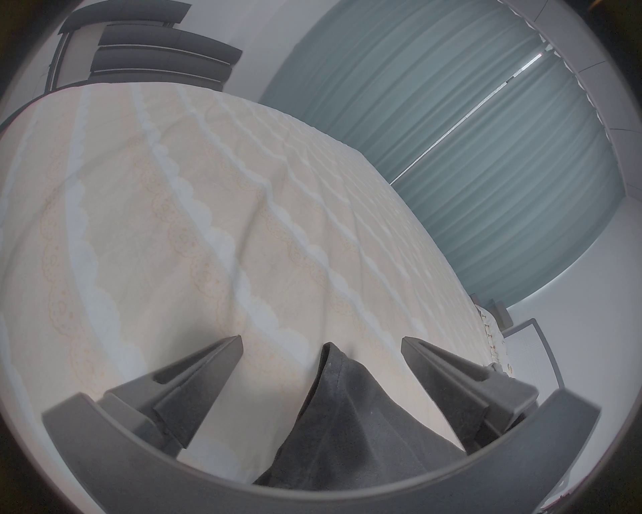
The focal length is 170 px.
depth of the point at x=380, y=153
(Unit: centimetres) approximately 126.9 cm
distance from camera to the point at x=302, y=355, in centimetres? approximately 10.0 cm
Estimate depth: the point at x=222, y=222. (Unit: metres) approximately 0.113 m
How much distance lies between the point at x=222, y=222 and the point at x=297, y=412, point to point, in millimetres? approximately 132 mm
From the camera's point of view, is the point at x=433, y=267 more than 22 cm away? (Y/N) Y
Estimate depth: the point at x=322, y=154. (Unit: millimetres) approximately 389 mm
